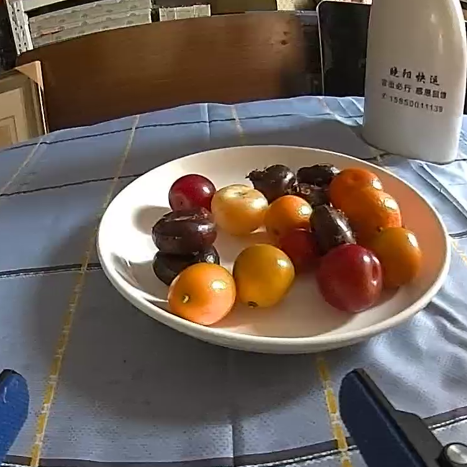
Can you confirm whether the dark fruit seen at (189, 230) is wider than 2.9 in? (Y/N)
N
which way does the white jug need to move to get to the dark fruit seen at (189, 230)? left or right?
left
To get to the white plate seen at (300, 323), must the white jug move right or left in the picture?
left
Is the white plate seen at (300, 323) a place that the white jug reaches by moving closer to the camera or farther from the camera?
closer
Judging by the image, which way, down or up, should the white plate seen at (300, 323) go to reach the dark fruit seen at (189, 230)?
up
Judging by the image, which way, down or up, should the white jug go to reach the white plate seen at (300, 323)?
down
